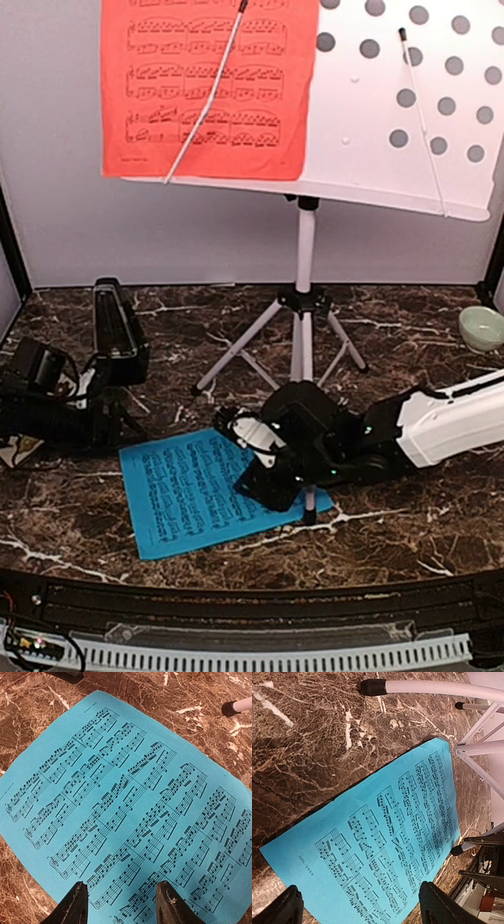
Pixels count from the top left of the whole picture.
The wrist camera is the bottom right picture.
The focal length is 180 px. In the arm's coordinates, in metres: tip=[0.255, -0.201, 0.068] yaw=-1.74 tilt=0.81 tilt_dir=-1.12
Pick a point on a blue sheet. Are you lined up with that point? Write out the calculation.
Blue sheet: at (394, 829)
Going straight down, the gripper lands at: (316, 867)
Offset right in the picture ≈ 0.095 m
Offset up in the picture ≈ 0.020 m
Picture right, in the arm's axes = (cos(yaw), sin(yaw)) = (cos(-1.74), sin(-1.74)) = (-0.168, -0.986)
Picture up, in the arm's axes = (-sin(yaw), cos(yaw)) = (0.986, -0.168)
Move = offset right · picture right + offset up · picture up = 0.095 · (-0.168, -0.986) + 0.020 · (0.986, -0.168) = (0.004, -0.097) m
Target = tip + move = (0.255, -0.201) + (0.004, -0.097) = (0.259, -0.298) m
Length of the move = √(0.004² + (-0.097)²) = 0.097 m
Lined up (within 0.02 m)? 0.097 ≥ 0.02, so no
